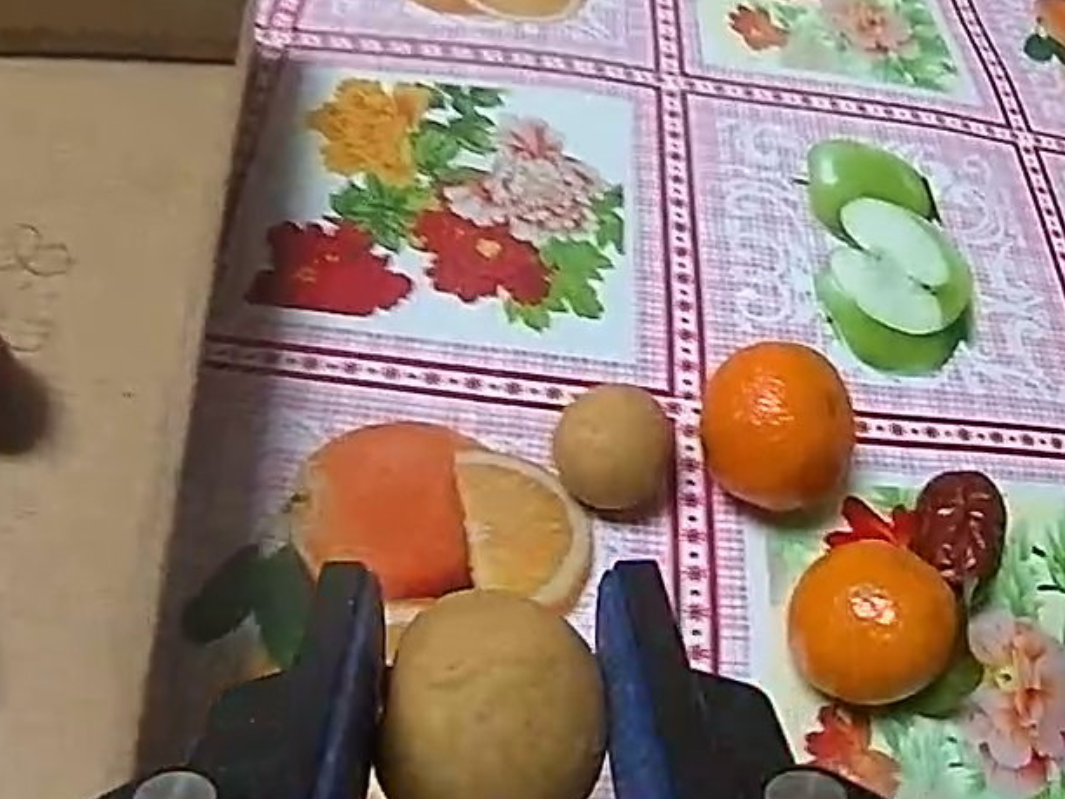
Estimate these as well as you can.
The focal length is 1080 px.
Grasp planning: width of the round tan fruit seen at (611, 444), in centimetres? Maybe 2.6 centimetres.
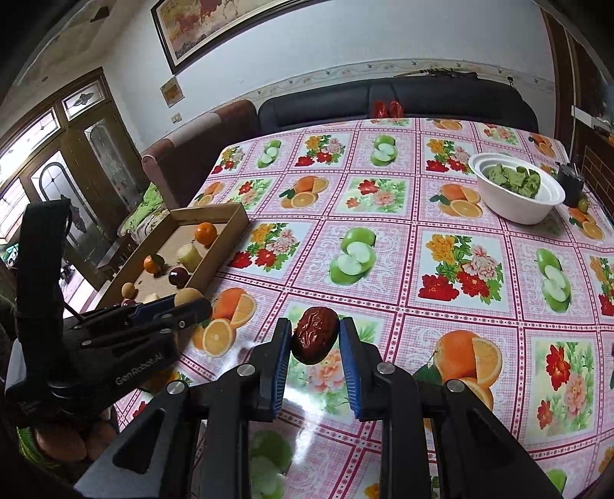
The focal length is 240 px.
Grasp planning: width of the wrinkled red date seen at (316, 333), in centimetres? Maybe 2.0 centimetres.
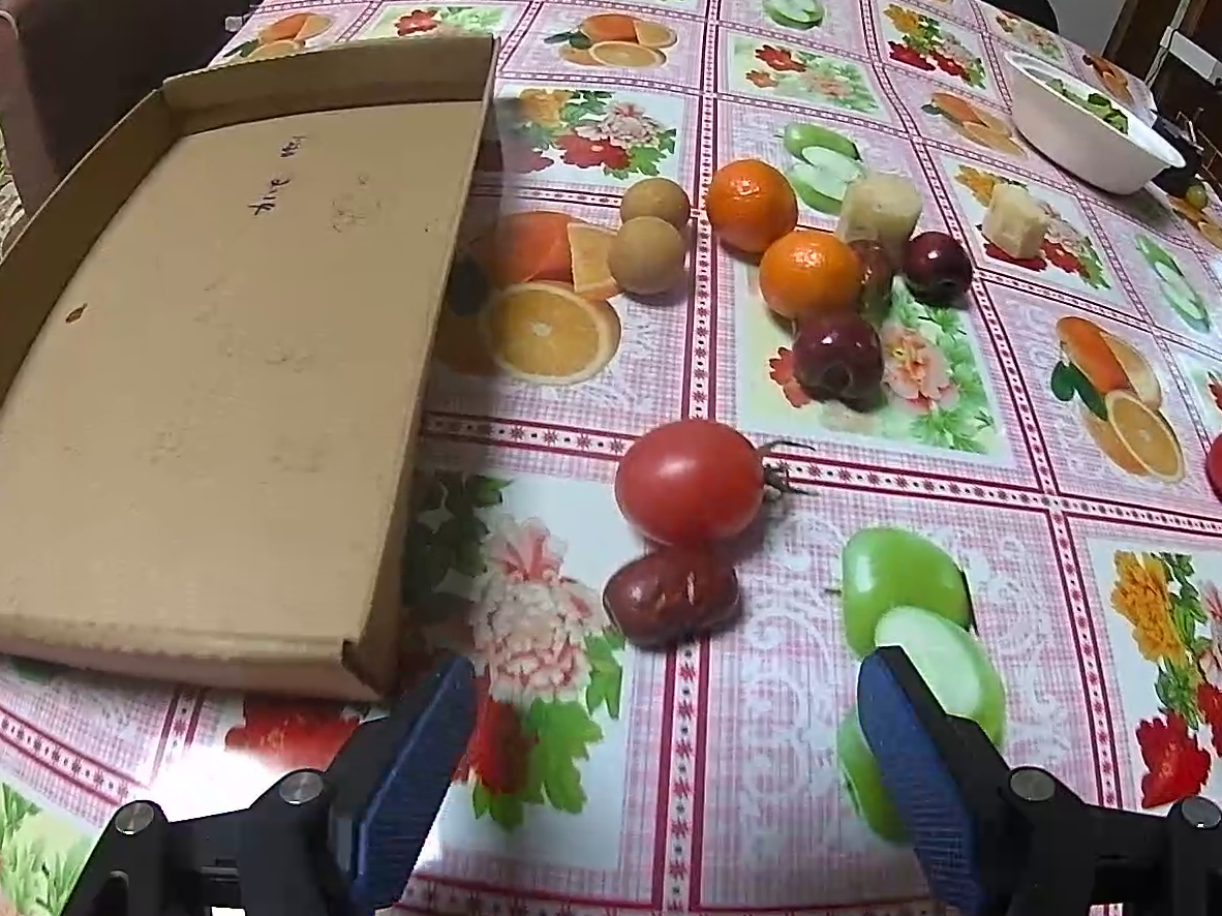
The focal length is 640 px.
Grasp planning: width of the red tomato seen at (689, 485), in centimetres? Maybe 3.5 centimetres.
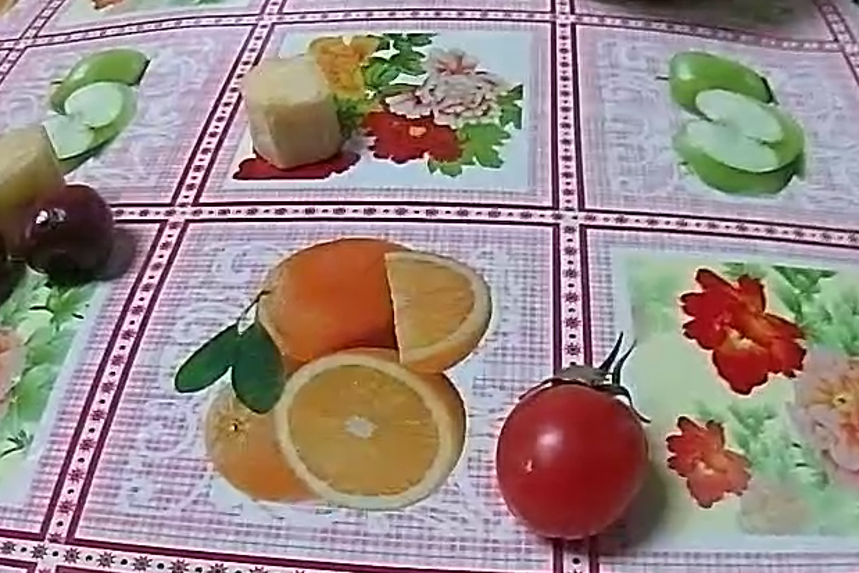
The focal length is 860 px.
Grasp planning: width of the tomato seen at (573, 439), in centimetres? Maybe 3.2 centimetres.
